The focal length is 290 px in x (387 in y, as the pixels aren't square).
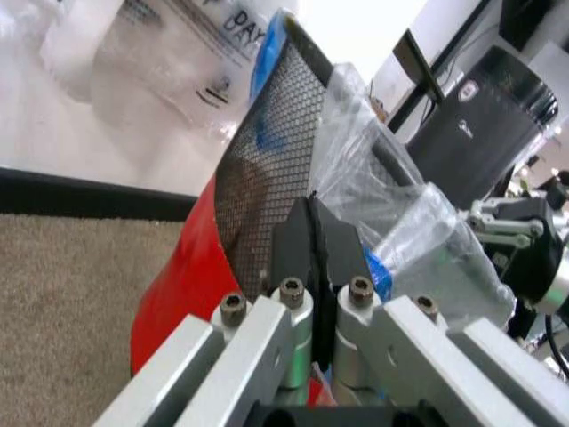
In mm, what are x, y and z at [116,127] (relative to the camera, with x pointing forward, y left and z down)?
(379, 220, -86)

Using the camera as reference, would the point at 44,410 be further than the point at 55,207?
No

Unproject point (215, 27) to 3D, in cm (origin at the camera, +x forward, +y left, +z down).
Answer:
(32.5, 7.6, -15.9)

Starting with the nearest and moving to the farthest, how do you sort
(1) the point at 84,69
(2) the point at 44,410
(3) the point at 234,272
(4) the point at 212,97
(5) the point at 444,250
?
(5) the point at 444,250 < (3) the point at 234,272 < (1) the point at 84,69 < (2) the point at 44,410 < (4) the point at 212,97

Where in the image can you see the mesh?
(276,151)

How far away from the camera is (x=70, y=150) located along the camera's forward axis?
1.188 ft

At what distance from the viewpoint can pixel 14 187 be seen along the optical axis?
0.34 metres

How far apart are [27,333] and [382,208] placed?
1.235ft

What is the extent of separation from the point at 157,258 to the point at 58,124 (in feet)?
0.68

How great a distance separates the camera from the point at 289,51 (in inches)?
7.12

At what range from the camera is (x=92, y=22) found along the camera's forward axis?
0.696 feet

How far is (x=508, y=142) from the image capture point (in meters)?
0.68

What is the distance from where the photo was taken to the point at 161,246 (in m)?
0.50

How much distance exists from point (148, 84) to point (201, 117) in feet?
0.23

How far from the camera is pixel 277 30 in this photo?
22.1cm

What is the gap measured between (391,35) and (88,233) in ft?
2.15

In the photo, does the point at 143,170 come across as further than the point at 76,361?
Yes

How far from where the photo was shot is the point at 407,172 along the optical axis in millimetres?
137
